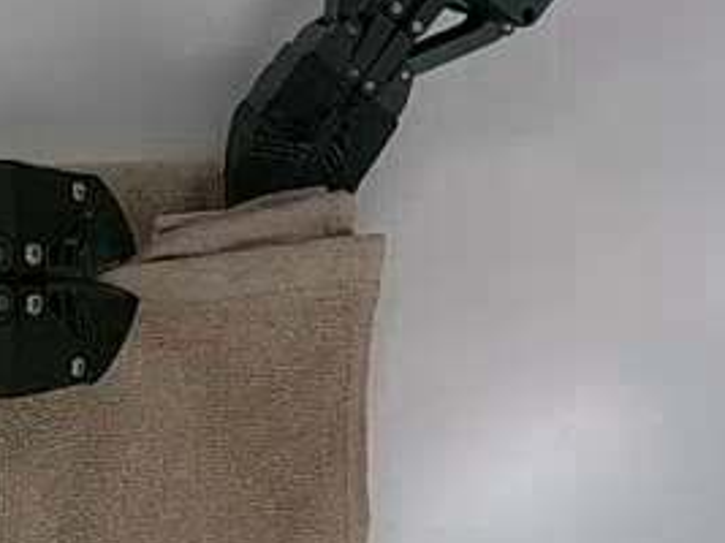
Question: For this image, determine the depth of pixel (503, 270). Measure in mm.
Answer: 344

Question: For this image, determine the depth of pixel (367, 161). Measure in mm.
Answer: 252

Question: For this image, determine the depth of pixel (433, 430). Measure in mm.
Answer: 333

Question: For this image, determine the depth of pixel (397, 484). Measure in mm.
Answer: 326

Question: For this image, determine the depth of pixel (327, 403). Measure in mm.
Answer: 264

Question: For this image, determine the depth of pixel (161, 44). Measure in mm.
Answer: 259

